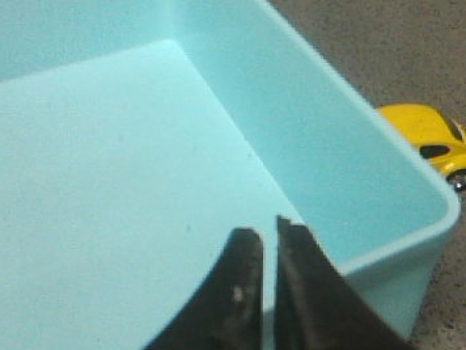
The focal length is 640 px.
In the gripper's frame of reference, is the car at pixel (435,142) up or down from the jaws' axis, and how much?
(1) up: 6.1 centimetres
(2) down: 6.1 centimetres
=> (2)
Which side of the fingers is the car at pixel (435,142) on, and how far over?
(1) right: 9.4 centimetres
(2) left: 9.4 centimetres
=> (1)
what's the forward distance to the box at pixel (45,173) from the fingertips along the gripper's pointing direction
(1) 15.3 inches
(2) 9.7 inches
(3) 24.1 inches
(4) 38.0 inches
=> (2)
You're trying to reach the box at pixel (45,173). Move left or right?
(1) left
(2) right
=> (1)
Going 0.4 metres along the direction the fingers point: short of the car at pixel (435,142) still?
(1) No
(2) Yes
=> (1)
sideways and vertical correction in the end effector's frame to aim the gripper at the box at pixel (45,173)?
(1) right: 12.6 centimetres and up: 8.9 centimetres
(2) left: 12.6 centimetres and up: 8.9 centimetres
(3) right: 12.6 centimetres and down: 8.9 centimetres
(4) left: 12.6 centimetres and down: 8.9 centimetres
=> (4)
